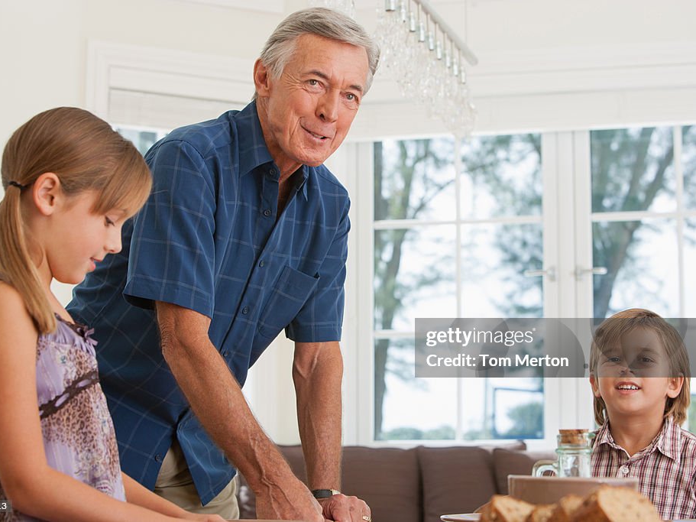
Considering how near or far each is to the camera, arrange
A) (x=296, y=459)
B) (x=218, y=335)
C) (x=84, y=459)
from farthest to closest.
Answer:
(x=296, y=459) → (x=218, y=335) → (x=84, y=459)

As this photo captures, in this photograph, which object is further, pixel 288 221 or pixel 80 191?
pixel 288 221

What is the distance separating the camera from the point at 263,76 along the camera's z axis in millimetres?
1636

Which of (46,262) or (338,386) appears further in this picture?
(338,386)

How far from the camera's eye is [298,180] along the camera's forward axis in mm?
1645

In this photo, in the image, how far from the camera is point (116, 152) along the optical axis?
1.12 m

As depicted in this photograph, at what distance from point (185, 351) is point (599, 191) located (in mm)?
3031

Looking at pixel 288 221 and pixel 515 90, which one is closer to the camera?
pixel 288 221

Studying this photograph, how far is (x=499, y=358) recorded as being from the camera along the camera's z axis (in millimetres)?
4078

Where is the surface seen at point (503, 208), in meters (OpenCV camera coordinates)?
(0.72, -0.24, 4.06)

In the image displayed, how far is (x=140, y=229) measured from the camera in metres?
1.36

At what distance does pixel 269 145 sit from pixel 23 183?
0.60 m

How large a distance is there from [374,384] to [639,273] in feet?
4.28

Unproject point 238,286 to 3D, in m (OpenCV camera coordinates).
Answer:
(-0.19, 0.05, 1.54)

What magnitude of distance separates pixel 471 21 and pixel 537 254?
3.64 feet

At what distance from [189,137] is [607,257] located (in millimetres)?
2860

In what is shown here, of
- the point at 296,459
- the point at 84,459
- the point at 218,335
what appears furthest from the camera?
the point at 296,459

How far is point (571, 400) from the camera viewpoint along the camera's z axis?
3.97m

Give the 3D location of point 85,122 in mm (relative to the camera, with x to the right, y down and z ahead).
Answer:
(-331, -175, 1104)

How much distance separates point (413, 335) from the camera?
412 cm

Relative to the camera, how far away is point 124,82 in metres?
3.80

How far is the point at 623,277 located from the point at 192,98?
6.85 feet

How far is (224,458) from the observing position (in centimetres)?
159
